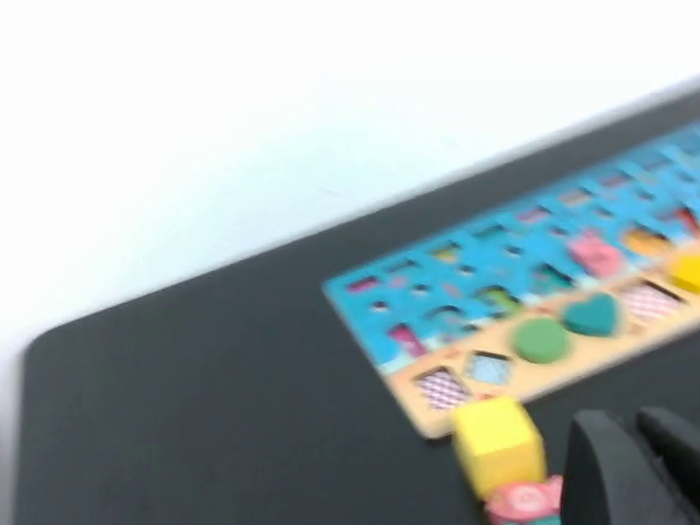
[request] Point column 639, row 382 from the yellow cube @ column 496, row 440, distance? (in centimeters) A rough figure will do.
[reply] 11 centimeters
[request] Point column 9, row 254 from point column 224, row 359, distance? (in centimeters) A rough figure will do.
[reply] 21 centimeters
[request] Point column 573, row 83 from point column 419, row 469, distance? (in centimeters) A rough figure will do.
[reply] 42 centimeters
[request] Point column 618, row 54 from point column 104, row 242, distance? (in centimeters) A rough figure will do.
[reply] 49 centimeters
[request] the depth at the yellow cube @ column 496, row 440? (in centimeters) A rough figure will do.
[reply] 39 centimeters
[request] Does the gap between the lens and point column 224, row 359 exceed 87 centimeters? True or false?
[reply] False
